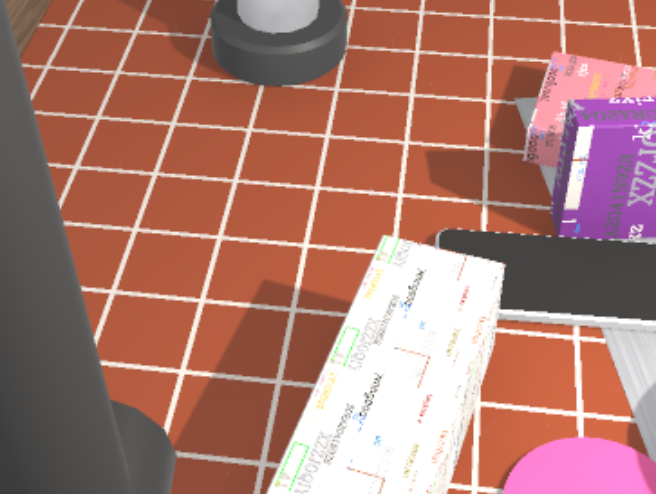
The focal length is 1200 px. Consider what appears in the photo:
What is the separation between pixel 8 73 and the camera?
290 mm

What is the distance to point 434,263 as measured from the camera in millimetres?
643

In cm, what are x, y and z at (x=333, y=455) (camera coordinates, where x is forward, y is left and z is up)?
(55.4, -0.2, -9.4)

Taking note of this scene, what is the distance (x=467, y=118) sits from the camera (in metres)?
0.841

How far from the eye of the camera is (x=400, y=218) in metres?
0.767

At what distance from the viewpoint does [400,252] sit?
0.649 metres

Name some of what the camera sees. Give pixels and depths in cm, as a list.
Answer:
- box [380, 442]: 56.0 cm
- phone [577, 279]: 71.7 cm

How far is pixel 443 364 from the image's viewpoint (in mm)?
593

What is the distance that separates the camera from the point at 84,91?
0.862 m

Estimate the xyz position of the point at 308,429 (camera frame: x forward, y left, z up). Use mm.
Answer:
(564, 9, -84)

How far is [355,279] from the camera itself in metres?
0.728
